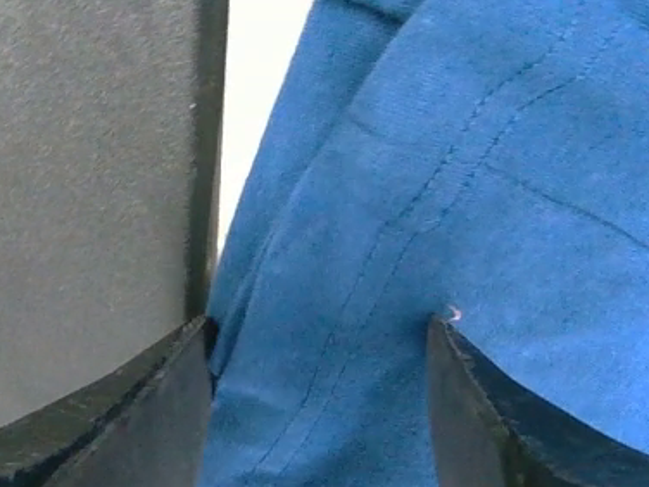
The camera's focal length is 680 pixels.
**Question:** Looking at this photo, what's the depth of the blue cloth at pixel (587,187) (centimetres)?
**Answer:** Close to 11.8 centimetres.

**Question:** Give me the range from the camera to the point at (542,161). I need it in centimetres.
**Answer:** It's 11.6 centimetres away.

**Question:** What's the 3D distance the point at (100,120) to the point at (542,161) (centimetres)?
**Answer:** That's roughly 8.2 centimetres.

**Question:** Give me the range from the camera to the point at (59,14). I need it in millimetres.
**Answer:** 121 millimetres.

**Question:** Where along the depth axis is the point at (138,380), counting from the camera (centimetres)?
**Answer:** Depth: 10.6 centimetres.

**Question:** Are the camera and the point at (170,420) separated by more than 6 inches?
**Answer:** No.

